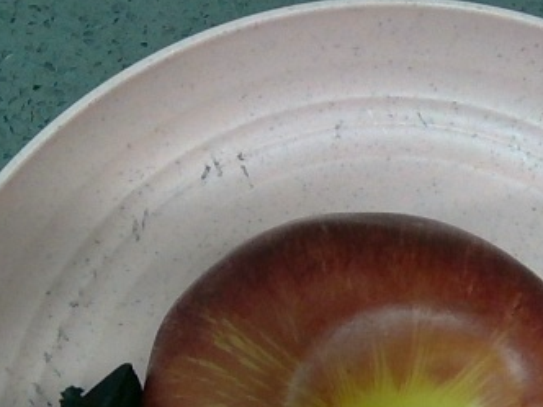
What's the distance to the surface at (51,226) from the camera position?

0.151 m

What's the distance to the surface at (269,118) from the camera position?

0.167 m

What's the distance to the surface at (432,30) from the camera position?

0.165 m

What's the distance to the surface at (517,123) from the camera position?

0.170 m

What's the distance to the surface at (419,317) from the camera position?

0.083 m

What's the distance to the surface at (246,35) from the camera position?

0.161 m

